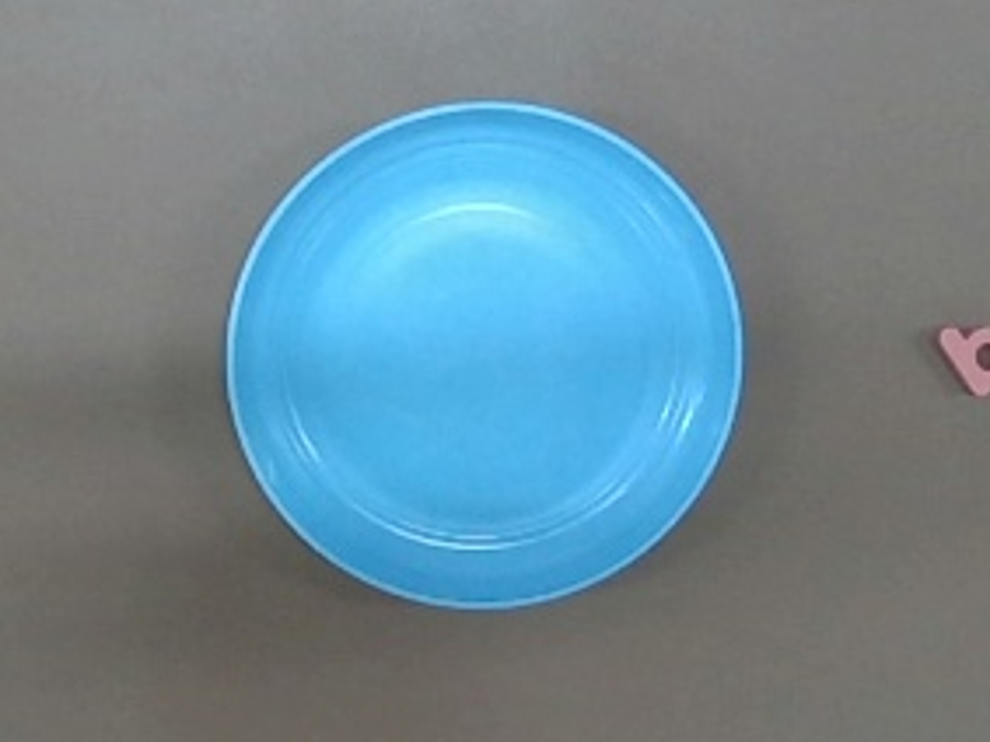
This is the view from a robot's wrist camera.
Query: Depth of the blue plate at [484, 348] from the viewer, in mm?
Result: That's 540 mm.
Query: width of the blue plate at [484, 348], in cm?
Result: Just about 19.7 cm.
